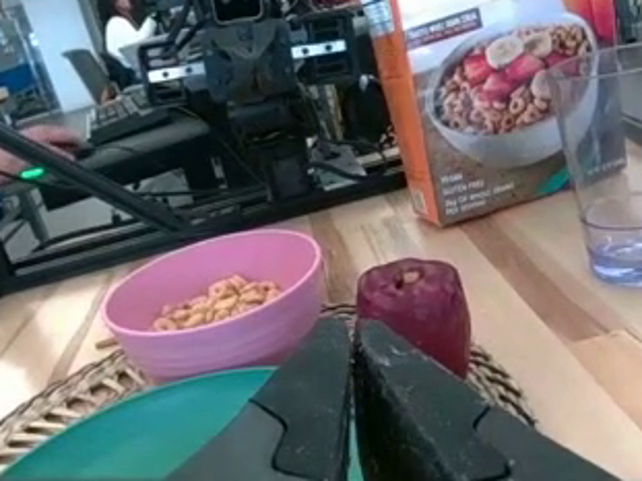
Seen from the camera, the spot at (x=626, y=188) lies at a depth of 44.1 centimeters.
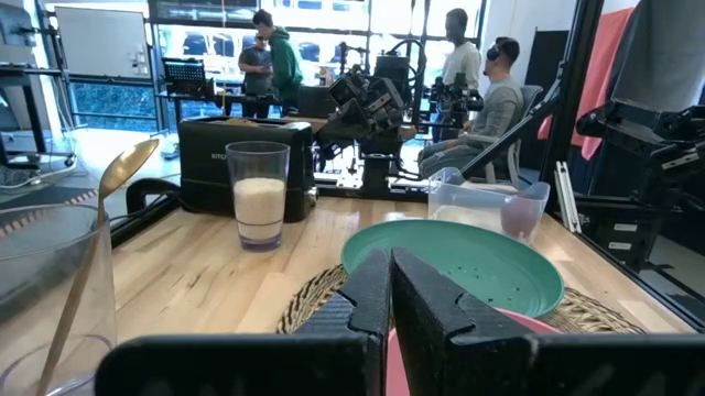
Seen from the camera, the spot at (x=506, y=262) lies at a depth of 47.9 centimeters.
